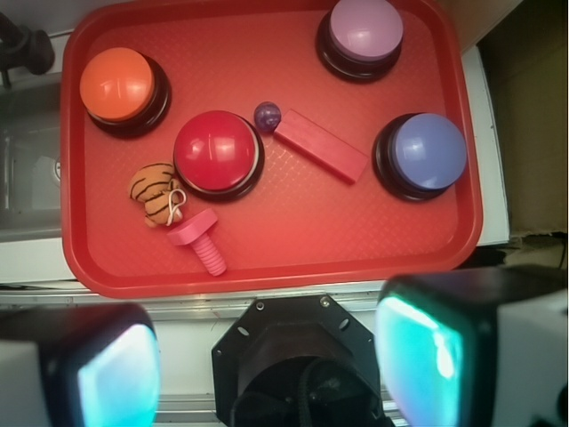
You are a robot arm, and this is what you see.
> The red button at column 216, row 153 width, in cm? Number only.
8.1
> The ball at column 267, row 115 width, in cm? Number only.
2.4
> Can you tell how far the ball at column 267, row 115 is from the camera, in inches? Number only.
10.5
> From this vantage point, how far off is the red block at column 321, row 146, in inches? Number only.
10.9
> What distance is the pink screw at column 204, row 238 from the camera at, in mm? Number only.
268
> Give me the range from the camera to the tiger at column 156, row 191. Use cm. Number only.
25.7
